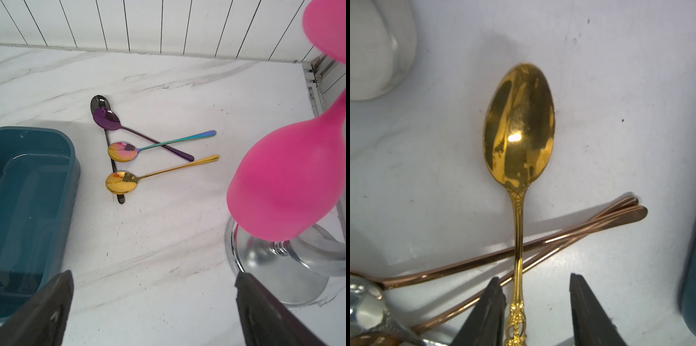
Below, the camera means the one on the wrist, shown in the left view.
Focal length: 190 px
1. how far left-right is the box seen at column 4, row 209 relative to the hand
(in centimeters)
Left by 25.3 centimeters
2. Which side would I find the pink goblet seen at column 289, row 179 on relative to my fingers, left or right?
Right
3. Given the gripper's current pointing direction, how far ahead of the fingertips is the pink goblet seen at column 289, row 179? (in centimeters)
6.3 centimeters
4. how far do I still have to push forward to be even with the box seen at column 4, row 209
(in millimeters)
201 millimeters
